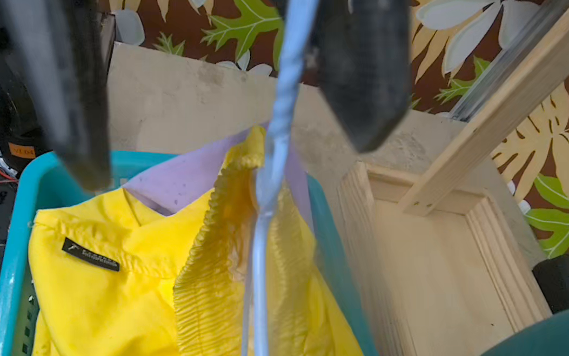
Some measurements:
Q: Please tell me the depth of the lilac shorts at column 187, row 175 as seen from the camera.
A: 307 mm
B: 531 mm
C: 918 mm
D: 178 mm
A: A: 307 mm
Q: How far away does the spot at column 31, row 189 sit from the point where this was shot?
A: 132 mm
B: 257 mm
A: B: 257 mm
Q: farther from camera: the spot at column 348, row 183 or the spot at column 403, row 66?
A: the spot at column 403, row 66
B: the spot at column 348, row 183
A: B: the spot at column 348, row 183
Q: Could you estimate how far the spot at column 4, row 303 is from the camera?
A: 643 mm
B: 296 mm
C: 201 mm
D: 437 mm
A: C: 201 mm
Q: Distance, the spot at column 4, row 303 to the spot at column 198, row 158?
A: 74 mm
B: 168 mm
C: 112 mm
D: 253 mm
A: B: 168 mm
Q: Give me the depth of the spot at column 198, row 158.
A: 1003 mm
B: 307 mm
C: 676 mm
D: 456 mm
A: B: 307 mm
